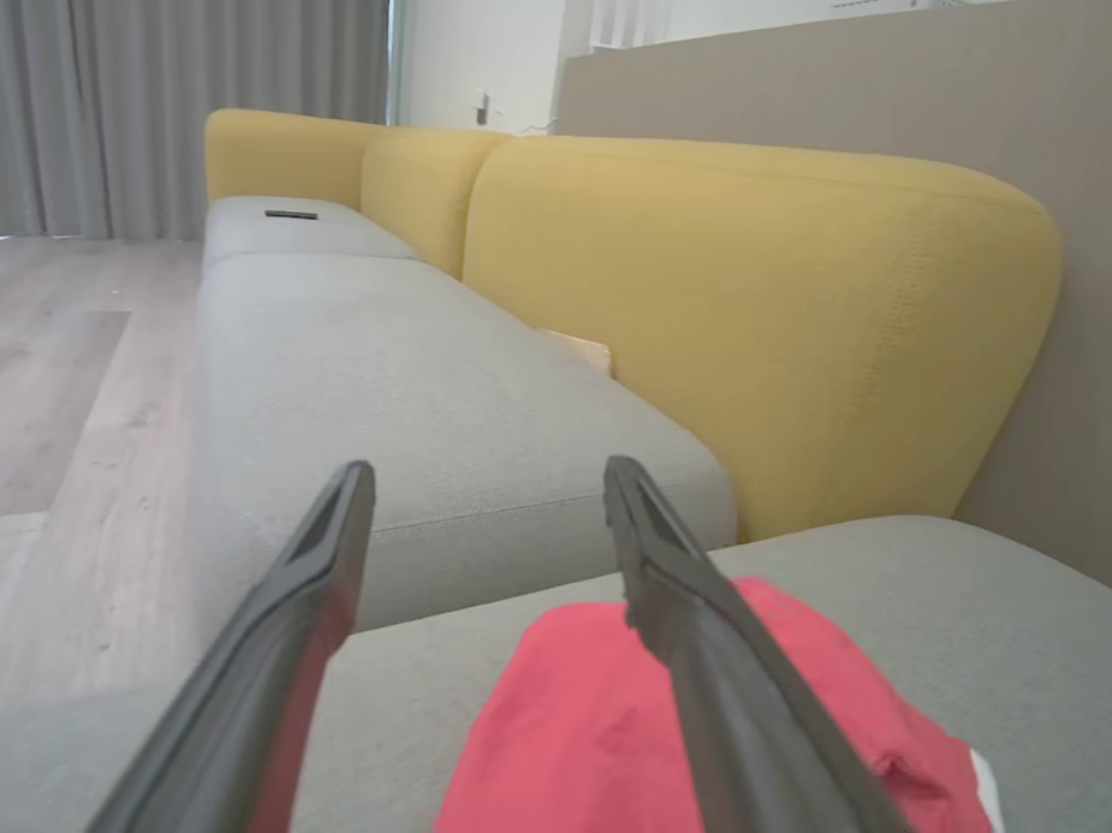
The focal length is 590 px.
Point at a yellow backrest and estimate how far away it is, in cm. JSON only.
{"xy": [813, 287], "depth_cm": 61.9}
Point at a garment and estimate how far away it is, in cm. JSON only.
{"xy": [572, 765], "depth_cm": 22.0}
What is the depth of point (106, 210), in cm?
296.1
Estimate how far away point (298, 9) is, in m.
2.916
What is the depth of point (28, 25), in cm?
251.8
